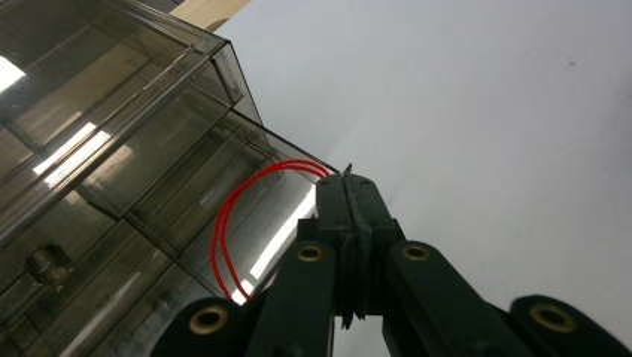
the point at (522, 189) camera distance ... 203 mm
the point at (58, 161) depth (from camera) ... 111 mm
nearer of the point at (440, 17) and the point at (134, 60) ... The point at (134, 60)
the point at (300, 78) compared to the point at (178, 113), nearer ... The point at (178, 113)
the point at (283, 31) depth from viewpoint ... 305 mm
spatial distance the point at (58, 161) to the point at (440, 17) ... 304 mm
